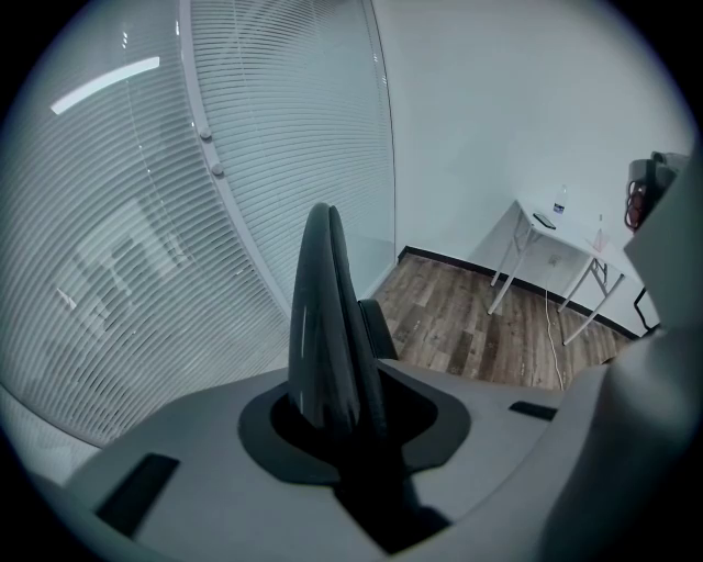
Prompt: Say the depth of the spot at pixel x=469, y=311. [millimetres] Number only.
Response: 1121

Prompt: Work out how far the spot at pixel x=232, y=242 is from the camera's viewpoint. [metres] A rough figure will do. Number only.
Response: 0.47

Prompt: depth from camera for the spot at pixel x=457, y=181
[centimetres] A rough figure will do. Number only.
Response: 103

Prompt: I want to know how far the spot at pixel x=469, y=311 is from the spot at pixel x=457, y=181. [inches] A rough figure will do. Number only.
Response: 40

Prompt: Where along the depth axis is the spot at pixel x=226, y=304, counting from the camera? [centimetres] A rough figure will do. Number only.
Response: 51

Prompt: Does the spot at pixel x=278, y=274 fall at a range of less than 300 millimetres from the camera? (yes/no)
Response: no

